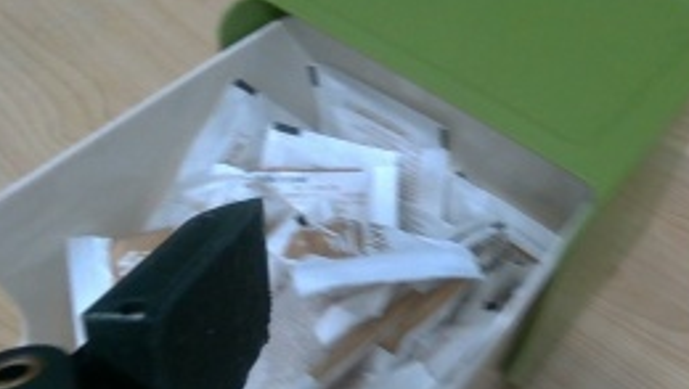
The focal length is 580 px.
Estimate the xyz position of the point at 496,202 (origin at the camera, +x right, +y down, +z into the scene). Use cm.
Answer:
(5.5, 0.3, 20.1)

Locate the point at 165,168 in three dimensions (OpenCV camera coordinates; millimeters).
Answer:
(-61, -9, 212)

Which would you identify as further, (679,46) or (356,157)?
(356,157)

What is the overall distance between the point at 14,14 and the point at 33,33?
32 millimetres

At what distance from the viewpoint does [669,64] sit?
6.78 inches

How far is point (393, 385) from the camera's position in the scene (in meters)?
0.155

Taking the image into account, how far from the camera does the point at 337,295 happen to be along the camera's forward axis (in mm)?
156

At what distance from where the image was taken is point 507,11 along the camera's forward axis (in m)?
0.197

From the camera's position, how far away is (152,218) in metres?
0.218

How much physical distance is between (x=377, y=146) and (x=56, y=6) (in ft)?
1.086

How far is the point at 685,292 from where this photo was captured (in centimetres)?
25.4

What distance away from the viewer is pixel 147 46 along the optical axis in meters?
0.413

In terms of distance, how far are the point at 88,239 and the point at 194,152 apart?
0.045 meters

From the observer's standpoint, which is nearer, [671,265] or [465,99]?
[465,99]

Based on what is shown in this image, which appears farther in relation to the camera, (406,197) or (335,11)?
(406,197)

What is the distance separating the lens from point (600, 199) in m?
0.137

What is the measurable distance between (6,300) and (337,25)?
0.688ft

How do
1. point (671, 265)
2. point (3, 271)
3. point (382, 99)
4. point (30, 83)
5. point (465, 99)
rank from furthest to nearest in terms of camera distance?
point (30, 83) → point (671, 265) → point (382, 99) → point (3, 271) → point (465, 99)

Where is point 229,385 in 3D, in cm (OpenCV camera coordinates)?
(-1.6, 2.7, 8.4)

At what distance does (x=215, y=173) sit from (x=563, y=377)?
0.165 m

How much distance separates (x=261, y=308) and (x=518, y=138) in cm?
8.9

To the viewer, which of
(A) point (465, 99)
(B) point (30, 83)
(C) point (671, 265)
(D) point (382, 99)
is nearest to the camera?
(A) point (465, 99)

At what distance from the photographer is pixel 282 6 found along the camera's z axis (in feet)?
0.657
